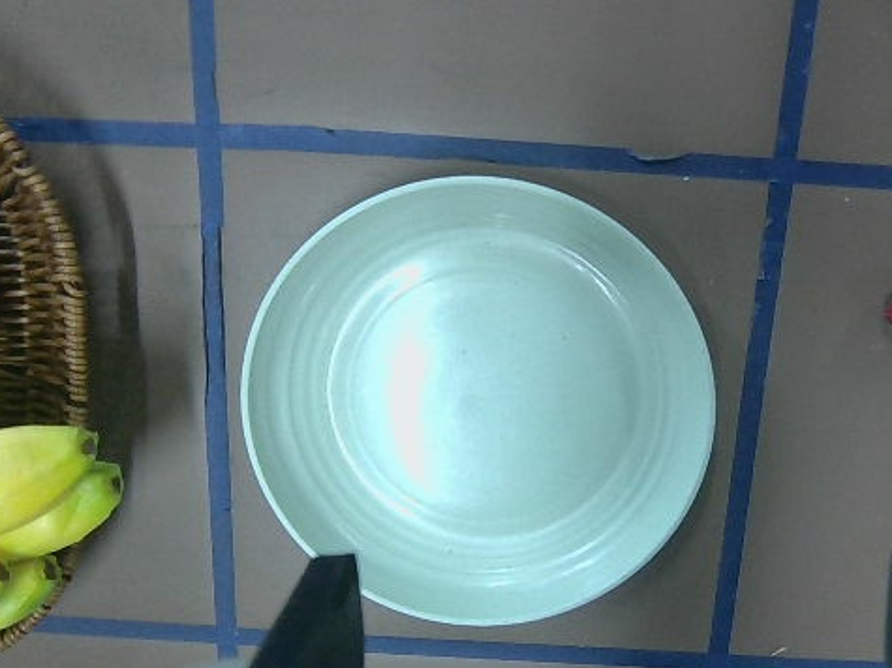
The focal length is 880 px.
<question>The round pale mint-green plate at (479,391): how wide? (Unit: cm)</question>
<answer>about 19.7 centimeters</answer>
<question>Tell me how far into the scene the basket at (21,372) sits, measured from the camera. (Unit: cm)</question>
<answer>about 38.2 centimeters</answer>
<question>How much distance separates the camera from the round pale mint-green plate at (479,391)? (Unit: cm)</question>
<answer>about 38.5 centimeters</answer>
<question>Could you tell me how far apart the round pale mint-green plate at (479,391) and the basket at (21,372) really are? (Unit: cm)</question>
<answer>about 20.0 centimeters</answer>
